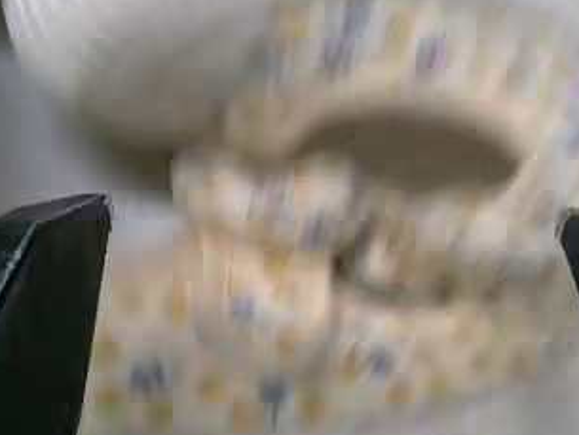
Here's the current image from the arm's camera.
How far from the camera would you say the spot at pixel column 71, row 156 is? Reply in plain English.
17.5 cm.
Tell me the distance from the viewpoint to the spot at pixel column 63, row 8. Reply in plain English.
Its depth is about 12.7 cm.
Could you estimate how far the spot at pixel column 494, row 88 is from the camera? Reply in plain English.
Approximately 14.1 cm.
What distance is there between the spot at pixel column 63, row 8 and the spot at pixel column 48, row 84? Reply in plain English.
It's about 1.9 cm.
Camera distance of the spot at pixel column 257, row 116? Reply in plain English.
About 14.2 cm.
